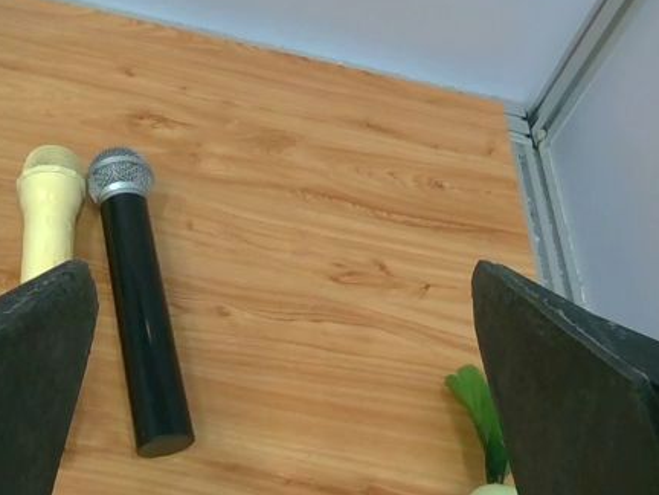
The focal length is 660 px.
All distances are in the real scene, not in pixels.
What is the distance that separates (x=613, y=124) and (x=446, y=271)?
0.239 meters

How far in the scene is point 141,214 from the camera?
1.541 feet

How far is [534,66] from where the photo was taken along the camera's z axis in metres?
0.729

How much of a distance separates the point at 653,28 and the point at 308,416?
467 mm

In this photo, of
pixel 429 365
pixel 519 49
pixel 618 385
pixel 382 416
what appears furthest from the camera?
pixel 519 49

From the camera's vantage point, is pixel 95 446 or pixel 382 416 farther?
pixel 382 416

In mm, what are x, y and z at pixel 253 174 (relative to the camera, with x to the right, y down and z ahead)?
(-68, -65, 574)

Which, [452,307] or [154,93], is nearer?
[452,307]

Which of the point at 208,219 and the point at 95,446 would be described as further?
the point at 208,219

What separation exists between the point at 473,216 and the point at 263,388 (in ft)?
0.878

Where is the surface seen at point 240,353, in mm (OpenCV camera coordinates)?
(-64, 74, 466)

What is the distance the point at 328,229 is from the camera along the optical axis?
1.828ft

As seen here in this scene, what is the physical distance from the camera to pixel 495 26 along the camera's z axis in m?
0.693

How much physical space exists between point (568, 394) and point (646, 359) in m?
0.015

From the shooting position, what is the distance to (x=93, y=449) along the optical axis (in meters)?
0.401

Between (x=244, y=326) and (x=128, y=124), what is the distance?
8.81 inches

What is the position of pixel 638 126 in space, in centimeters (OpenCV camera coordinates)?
(27.9, -11.1, 60.2)

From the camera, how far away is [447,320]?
1.742 ft

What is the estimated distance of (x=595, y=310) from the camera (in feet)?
2.030

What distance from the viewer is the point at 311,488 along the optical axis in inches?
16.69

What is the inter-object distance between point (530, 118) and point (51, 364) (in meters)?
0.728

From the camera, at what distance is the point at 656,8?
1.976 ft

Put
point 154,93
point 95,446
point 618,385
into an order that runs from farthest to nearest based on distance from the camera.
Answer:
point 154,93
point 95,446
point 618,385
